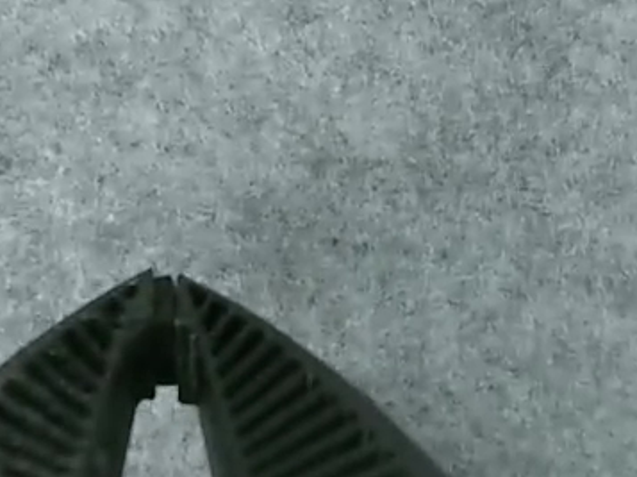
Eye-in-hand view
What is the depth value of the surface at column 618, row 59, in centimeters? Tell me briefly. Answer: 20.5 centimetres or so.
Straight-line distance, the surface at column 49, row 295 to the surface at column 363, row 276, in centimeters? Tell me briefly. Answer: Somewhere around 6.9 centimetres.
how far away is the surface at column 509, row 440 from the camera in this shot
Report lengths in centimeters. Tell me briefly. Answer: Maybe 18.5 centimetres.
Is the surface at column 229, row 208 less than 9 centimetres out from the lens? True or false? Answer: false
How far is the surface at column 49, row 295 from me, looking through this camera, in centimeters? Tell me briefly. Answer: Looks like 16.7 centimetres.
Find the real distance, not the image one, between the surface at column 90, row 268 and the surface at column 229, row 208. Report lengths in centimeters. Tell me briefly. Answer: 3.3 centimetres or so.
